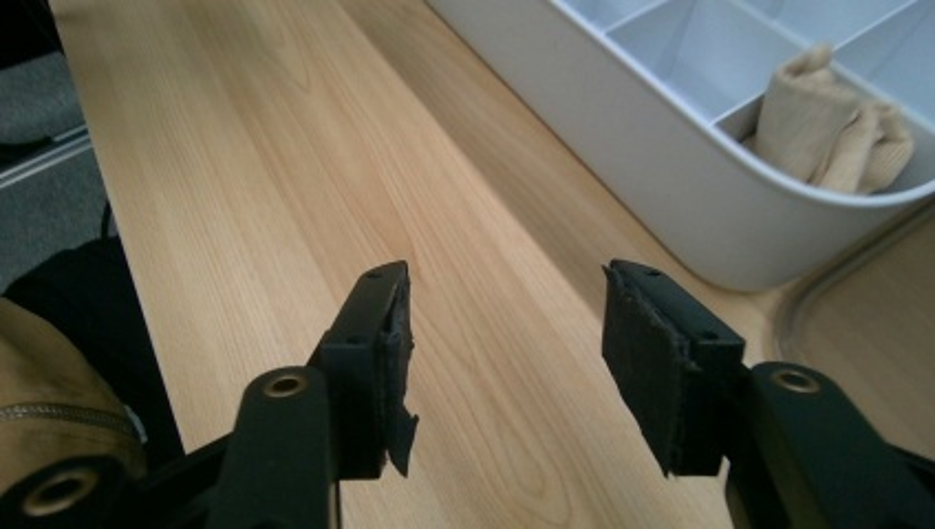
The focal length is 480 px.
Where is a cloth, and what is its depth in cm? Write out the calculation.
Pixel: (832, 137)
Opposite edges: (771, 81), (889, 184)
Apparent span = √((889 - 771)² + (184 - 81)²) = 157 px
True span ≈ 5.8 cm
Distance = focal length · true span / apparent span = 480 · 5.8 / 157 = 17.7 cm
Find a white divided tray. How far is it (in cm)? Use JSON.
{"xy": [640, 73], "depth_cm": 15.7}
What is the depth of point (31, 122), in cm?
122.4
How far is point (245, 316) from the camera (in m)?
0.222
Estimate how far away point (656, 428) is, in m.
0.076
